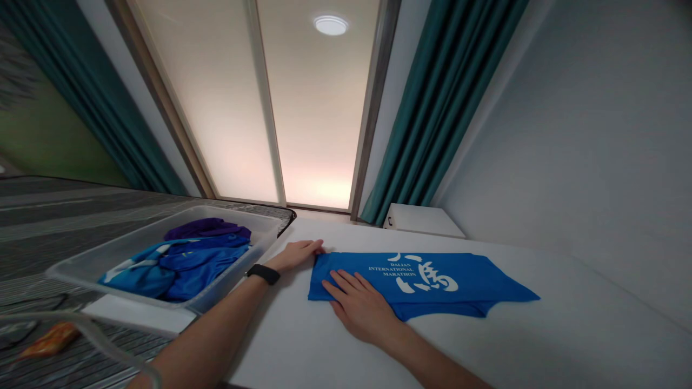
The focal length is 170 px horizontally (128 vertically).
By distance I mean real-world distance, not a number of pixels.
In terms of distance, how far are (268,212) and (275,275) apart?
70.9 centimetres

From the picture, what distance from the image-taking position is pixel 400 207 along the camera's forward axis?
132.4cm

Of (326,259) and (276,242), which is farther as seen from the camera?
(276,242)

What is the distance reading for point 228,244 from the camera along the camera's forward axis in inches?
18.74

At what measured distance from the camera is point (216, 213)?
0.553 meters

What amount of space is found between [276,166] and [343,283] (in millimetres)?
1600

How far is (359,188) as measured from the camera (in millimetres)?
1566

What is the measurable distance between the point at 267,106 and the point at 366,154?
0.897 meters

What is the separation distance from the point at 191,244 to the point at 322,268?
13.61 inches

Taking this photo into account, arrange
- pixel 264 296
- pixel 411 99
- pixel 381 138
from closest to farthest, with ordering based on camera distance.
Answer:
pixel 264 296 → pixel 411 99 → pixel 381 138

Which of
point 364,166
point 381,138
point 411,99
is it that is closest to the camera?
point 411,99

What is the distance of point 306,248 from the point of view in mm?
400

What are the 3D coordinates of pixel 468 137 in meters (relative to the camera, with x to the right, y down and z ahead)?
(0.867, -0.554, 1.196)

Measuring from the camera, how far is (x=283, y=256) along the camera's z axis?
0.366 m

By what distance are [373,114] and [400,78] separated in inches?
10.80

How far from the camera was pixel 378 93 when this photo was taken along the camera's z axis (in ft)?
3.589

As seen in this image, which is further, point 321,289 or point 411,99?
point 411,99

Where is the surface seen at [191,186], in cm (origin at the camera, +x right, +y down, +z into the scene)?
(-182.7, -16.6, 201.6)

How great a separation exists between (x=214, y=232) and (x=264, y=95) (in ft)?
4.552

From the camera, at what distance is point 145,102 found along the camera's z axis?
1.347 meters

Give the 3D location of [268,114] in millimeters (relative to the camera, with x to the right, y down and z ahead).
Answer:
(-611, -867, 1347)

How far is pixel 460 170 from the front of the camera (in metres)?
1.319

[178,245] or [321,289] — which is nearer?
[321,289]
